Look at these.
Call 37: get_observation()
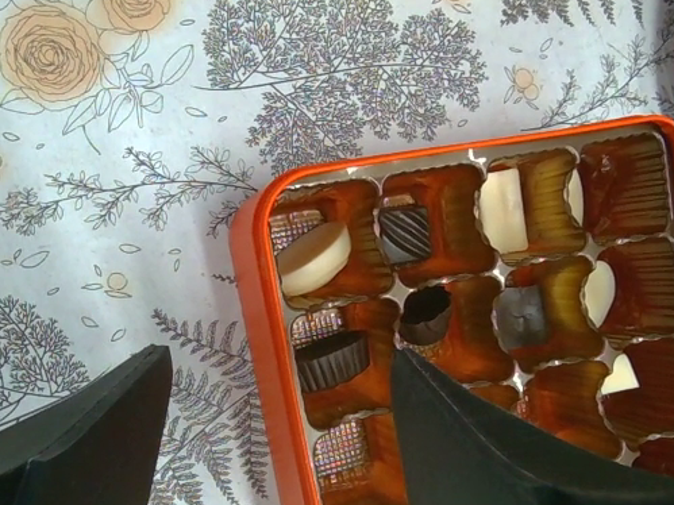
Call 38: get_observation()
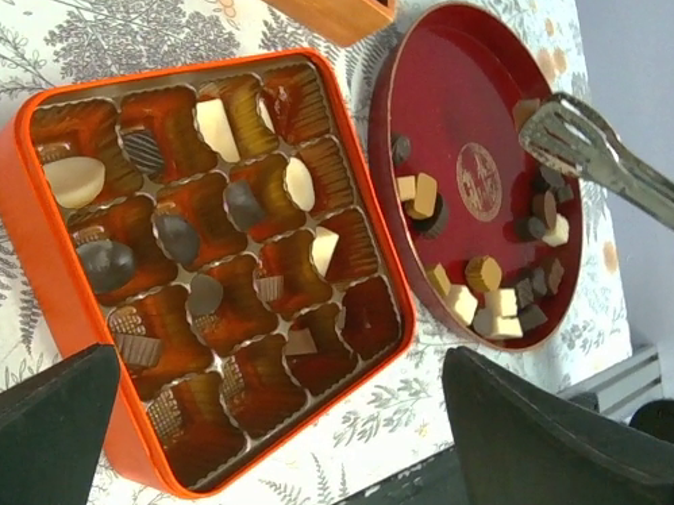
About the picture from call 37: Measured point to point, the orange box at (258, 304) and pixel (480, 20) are 17.8 centimeters apart.
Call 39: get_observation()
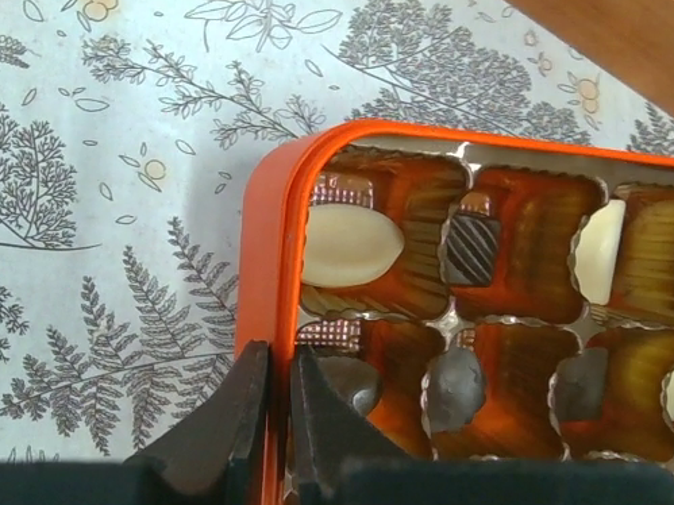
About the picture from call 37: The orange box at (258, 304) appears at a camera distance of 20.5 centimeters.
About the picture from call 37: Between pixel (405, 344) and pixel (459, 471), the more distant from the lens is pixel (405, 344).
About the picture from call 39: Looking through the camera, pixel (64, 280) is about 19.3 centimeters away.
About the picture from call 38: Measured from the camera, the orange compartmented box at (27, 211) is 22.5 centimeters away.
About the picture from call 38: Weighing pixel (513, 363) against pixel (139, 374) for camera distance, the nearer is pixel (139, 374).
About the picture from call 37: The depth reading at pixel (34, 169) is 21.7 centimeters.
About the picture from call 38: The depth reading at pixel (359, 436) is 38.9 centimeters.
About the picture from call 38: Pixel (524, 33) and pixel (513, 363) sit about 35.5 centimeters from each other.
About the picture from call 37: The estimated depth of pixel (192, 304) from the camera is 23.4 centimeters.
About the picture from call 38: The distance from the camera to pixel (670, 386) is 78.1 centimeters.
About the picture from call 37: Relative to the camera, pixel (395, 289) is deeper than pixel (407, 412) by 8.2 centimeters.
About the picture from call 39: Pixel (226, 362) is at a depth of 20.9 centimeters.
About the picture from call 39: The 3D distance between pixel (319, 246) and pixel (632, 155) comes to 9.3 centimeters.
